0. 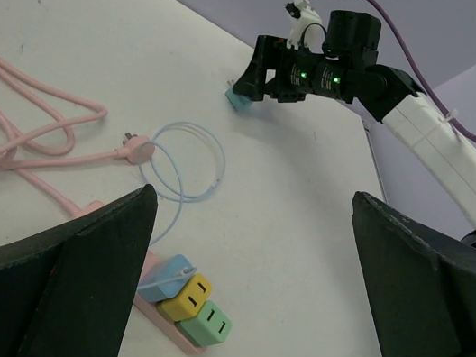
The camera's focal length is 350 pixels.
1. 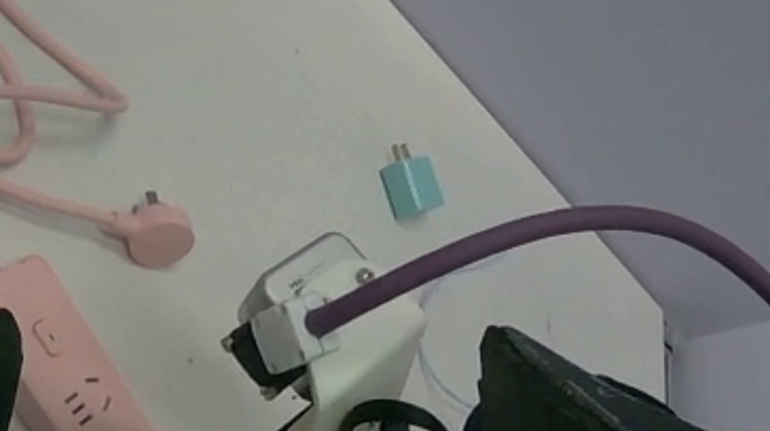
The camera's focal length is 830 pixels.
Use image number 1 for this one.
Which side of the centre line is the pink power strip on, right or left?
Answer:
left
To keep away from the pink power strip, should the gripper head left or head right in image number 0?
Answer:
right
